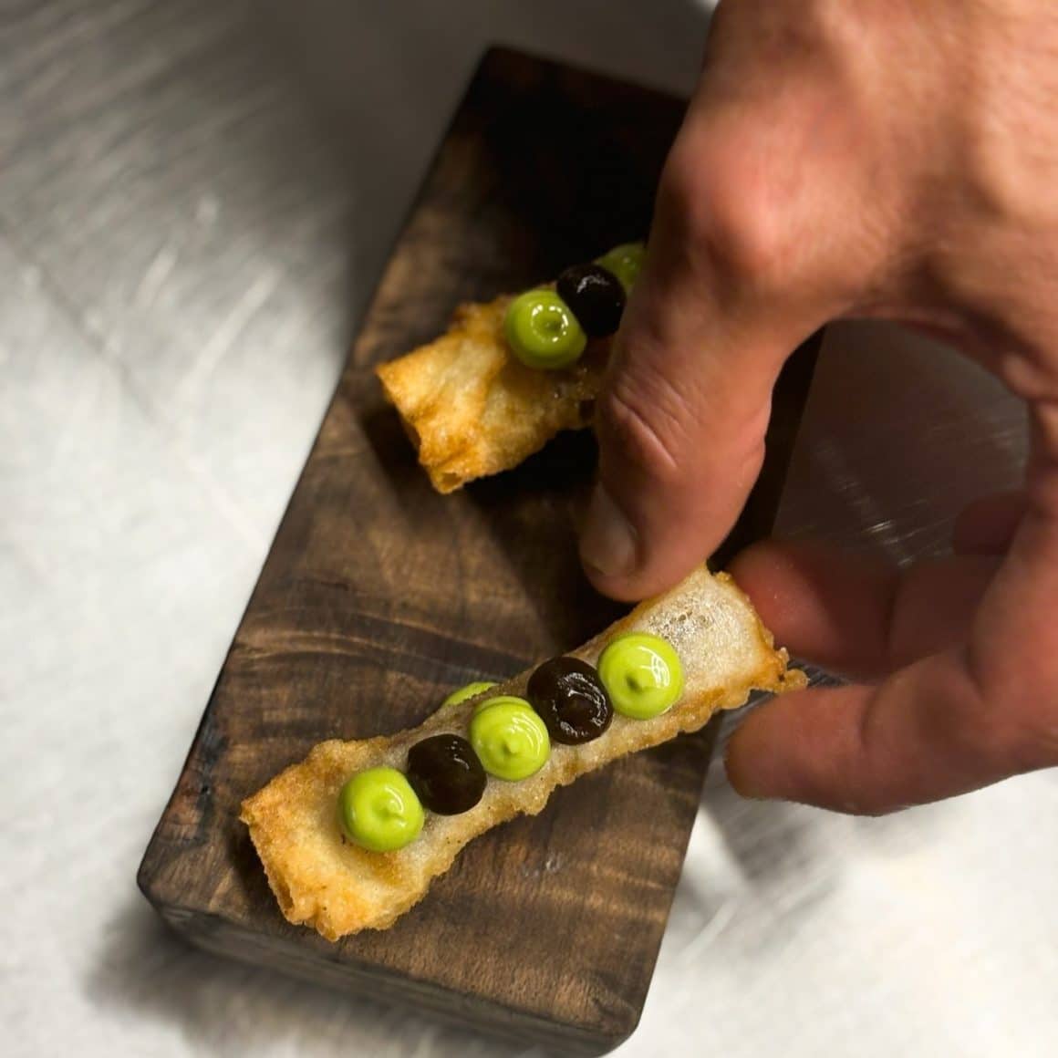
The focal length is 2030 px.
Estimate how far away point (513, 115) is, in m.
0.37
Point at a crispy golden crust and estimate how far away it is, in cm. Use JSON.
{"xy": [405, 874], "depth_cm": 30.6}
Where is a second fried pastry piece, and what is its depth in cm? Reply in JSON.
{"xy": [483, 398], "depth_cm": 33.4}
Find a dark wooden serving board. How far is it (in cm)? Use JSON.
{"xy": [458, 614], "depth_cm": 33.1}
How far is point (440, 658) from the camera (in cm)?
32.9
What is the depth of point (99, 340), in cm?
39.2
